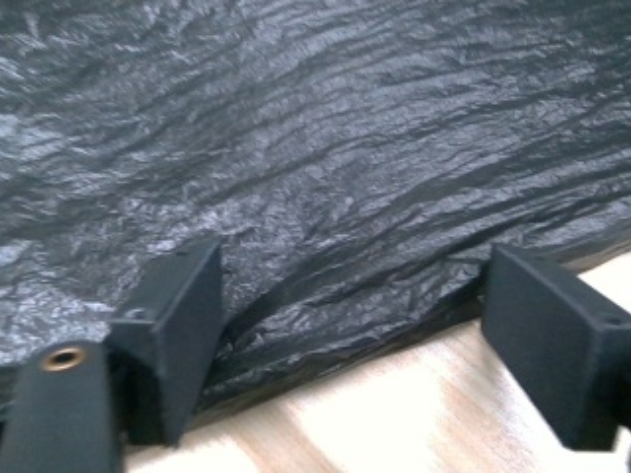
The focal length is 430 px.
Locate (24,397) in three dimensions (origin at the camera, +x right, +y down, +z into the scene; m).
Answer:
(-0.037, 0.021, 0.054)

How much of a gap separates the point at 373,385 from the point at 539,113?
12.1cm

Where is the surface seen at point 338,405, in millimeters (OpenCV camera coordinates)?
(5, 40, 102)

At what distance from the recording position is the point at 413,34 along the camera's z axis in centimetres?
17.7

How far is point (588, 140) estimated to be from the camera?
14.7 cm

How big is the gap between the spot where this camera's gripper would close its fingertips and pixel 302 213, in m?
0.02

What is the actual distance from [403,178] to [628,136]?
0.08 m

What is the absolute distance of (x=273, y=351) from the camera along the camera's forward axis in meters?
0.10

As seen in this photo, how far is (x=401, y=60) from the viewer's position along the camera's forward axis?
0.567 ft

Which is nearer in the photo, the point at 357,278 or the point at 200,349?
the point at 200,349

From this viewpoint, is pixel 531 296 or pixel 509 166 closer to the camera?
pixel 531 296

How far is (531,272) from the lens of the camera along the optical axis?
0.275 ft

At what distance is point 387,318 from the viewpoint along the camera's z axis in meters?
0.10

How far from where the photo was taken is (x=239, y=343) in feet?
0.33

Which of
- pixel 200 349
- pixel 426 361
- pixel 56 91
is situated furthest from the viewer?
pixel 56 91

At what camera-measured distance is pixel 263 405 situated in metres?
0.10

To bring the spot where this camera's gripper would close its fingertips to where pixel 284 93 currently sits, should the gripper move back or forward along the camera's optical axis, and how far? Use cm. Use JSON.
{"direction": "forward", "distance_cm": 5.3}

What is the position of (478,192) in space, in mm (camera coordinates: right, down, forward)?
(49, -13, 130)

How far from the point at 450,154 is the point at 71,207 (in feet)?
0.40

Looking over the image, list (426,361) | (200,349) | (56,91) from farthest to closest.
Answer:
1. (56,91)
2. (426,361)
3. (200,349)

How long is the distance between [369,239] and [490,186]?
1.74 inches

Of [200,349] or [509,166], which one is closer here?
[200,349]

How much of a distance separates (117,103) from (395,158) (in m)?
0.11

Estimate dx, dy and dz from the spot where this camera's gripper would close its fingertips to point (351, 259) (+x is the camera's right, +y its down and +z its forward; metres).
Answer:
(0.002, 0.000, 0.002)

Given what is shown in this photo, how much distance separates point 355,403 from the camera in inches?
4.04

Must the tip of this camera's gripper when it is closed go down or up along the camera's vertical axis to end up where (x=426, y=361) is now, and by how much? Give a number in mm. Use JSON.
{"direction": "down", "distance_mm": 25}

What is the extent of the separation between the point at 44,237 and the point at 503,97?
165mm
